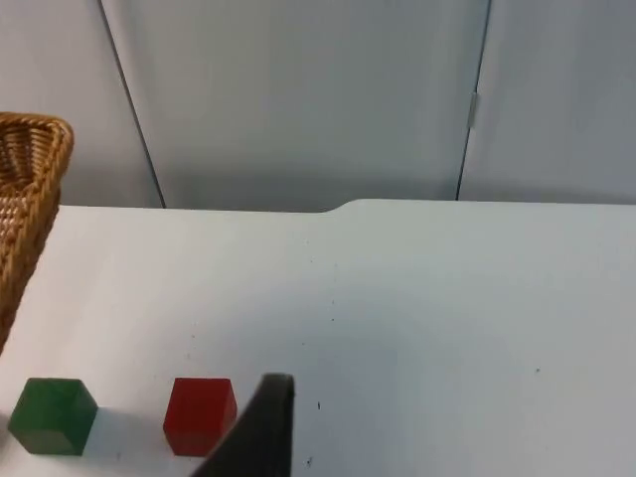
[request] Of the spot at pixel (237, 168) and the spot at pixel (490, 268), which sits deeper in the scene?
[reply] The spot at pixel (237, 168)
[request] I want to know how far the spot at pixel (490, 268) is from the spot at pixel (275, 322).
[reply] 24.9 cm
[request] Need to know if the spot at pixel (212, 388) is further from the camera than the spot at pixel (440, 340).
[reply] No
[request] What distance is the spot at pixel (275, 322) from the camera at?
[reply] 64.2 cm
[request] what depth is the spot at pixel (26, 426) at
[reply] 51.4 cm
